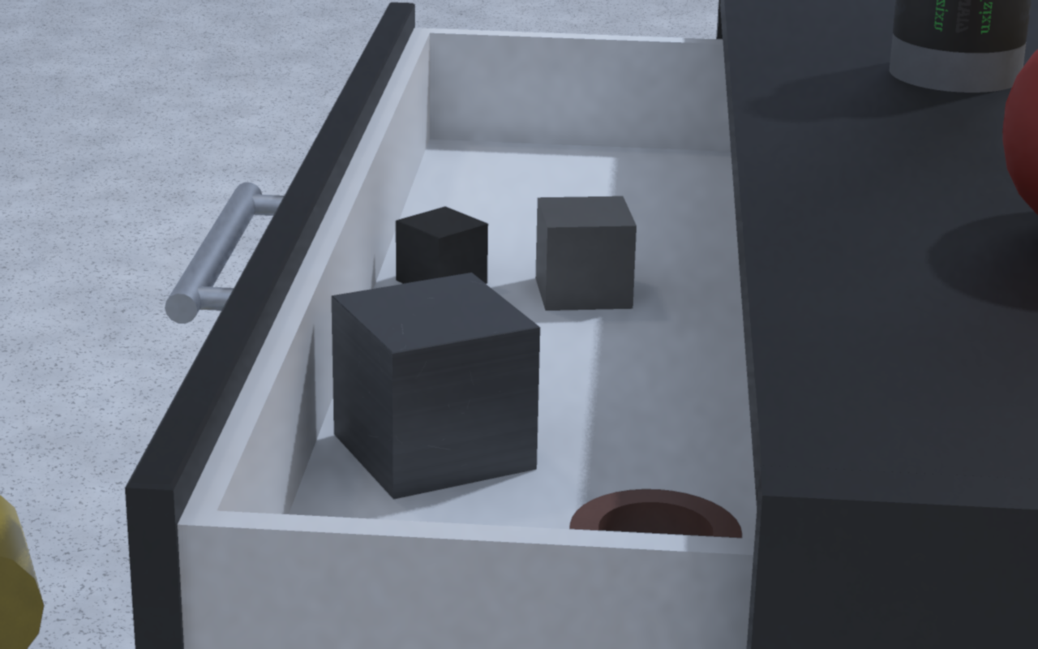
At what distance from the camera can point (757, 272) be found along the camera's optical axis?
0.579 m

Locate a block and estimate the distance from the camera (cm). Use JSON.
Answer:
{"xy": [435, 384], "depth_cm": 60.7}

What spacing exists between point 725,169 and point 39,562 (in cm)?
57.2

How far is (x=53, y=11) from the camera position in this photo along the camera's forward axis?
251.8cm

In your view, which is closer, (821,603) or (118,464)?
(821,603)

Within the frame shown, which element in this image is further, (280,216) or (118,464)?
(118,464)

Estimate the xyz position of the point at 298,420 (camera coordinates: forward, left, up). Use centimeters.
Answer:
(61.4, 6.7, -2.9)

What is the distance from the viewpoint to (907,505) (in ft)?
1.476

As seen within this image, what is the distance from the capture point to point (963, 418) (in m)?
0.492

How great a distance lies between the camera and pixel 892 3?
87.4cm

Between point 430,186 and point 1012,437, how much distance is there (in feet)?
1.440

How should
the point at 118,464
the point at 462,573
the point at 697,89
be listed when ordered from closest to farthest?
the point at 462,573
the point at 697,89
the point at 118,464

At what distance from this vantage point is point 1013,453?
1.556 feet

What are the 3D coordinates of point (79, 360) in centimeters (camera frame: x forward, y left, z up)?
(154.9, 33.7, -2.8)

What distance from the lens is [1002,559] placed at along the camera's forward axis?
0.453 m

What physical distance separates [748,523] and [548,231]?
6.93 inches

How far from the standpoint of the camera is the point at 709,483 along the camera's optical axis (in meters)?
0.630

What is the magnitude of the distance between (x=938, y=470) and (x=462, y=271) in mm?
328
